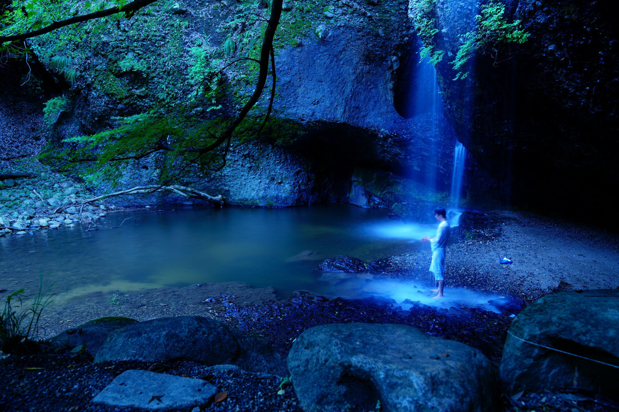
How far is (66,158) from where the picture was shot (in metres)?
4.15

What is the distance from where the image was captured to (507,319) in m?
4.73

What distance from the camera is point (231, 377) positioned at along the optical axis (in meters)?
2.59

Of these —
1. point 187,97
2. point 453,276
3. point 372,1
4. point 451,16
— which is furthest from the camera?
point 372,1

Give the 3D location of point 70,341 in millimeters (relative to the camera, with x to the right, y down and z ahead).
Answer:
(-2584, 1471, 3377)

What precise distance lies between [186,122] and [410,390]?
4200 millimetres

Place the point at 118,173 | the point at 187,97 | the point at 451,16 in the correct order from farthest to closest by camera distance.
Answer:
the point at 451,16 → the point at 187,97 → the point at 118,173

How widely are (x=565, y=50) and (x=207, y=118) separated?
276 inches

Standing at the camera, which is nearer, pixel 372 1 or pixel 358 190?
pixel 372 1

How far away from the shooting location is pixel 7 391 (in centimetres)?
216

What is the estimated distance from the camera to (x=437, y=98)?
47.5ft

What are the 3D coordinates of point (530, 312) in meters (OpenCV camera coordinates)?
(1.88, 0.91, 2.65)

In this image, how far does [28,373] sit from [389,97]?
50.6 feet

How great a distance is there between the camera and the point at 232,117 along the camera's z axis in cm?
459

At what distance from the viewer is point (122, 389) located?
2232mm

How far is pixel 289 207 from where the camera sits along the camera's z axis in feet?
59.2

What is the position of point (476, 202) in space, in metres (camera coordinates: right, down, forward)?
(7.29, -0.16, 13.60)

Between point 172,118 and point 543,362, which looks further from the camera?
point 172,118

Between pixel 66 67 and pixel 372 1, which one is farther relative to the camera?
pixel 66 67

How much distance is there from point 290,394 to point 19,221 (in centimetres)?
1425

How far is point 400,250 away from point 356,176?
35.7ft

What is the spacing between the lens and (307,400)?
90.4 inches

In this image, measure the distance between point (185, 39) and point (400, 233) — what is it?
14267mm
